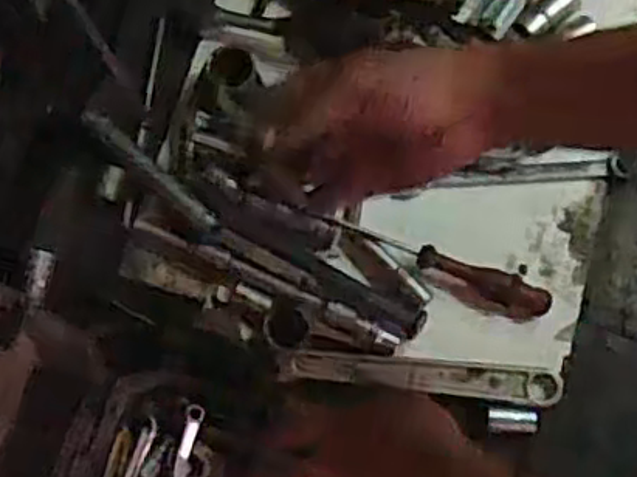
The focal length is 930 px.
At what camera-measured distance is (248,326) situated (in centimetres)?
72.8

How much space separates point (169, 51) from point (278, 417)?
31.6cm

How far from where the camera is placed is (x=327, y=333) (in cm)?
72.9

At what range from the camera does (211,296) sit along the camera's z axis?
0.74 metres

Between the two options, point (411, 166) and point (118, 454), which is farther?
point (118, 454)

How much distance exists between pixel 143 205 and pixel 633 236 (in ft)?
1.30

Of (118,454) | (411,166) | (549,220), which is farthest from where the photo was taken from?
(549,220)

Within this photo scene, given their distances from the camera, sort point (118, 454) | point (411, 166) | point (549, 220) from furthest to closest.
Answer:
point (549, 220), point (118, 454), point (411, 166)

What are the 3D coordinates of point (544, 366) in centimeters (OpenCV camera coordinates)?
(17.5, 9.9, 73.0)

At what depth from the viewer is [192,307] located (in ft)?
2.42

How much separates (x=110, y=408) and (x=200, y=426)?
0.224ft

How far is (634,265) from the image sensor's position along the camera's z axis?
76.6cm

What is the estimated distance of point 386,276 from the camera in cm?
73.7

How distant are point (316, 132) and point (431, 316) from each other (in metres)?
0.28

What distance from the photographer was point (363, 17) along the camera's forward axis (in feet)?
2.58

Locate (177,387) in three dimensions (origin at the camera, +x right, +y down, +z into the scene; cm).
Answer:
(-10.6, 11.3, 70.0)

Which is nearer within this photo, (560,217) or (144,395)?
(144,395)

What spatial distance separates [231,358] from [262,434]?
0.07m

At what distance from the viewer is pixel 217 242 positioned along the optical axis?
739 millimetres

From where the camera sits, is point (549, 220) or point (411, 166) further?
point (549, 220)

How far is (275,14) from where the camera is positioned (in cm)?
79.8

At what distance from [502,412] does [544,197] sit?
0.18 m

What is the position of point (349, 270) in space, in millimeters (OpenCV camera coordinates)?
(24, 25, 738)
